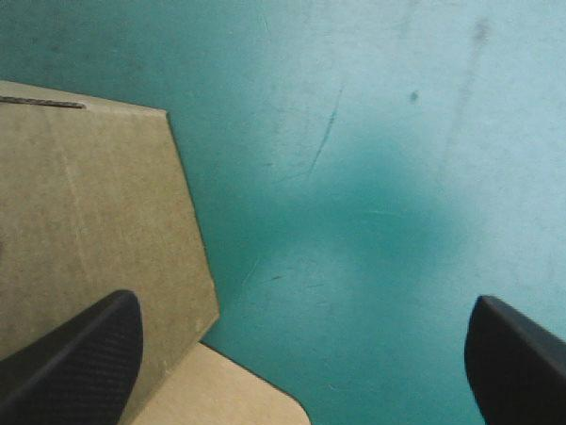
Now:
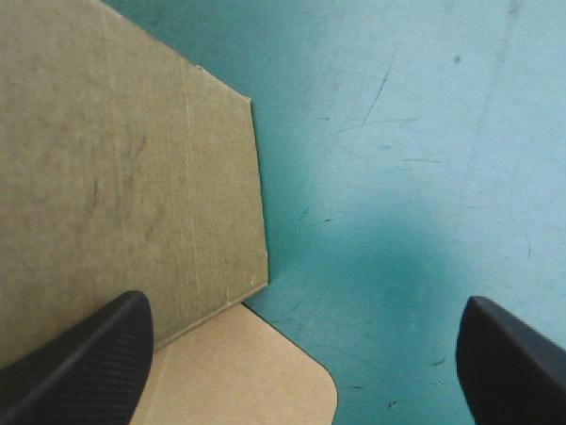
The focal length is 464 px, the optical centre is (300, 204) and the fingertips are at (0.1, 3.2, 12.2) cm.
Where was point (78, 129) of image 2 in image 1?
out of view
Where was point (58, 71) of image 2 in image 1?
out of view
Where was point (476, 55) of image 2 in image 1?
[435, 90]
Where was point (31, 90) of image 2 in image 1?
out of view
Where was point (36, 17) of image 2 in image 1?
out of view
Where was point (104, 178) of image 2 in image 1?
out of view
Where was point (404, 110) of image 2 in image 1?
[356, 155]
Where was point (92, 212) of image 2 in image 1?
out of view
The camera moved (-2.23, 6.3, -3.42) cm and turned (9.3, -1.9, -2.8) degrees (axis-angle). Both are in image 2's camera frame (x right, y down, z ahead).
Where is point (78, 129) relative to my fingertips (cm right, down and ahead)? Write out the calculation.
Match in image 1: out of view, so can't triangulate
Depth by eye ≈ 11.7 cm
Right of the camera = (x - centre x) × depth / focal length = (78 - 300) × 11.7 / 464 = -5.6 cm
Down from the camera = (y - centre y) × depth / focal length = (129 - 204) × 11.7 / 464 = -1.9 cm
Offset = (right, down, depth) - fingertips = (-5.6, -1.9, 11.7) - (0.1, 3.2, 12.2) = (-5.7, -5.1, -0.5) cm
If I closed now, would that point be between the fingertips? no
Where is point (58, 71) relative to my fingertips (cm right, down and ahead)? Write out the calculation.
Match in image 1: out of view, so can't triangulate
Depth by eye ≈ 11.2 cm
Right of the camera = (x - centre x) × depth / focal length = (58 - 300) × 11.2 / 464 = -5.8 cm
Down from the camera = (y - centre y) × depth / focal length = (71 - 204) × 11.2 / 464 = -3.2 cm
Offset = (right, down, depth) - fingertips = (-5.8, -3.2, 11.2) - (0.1, 3.2, 12.2) = (-5.9, -6.4, -1.0) cm
If I closed now, would that point be between the fingertips? no
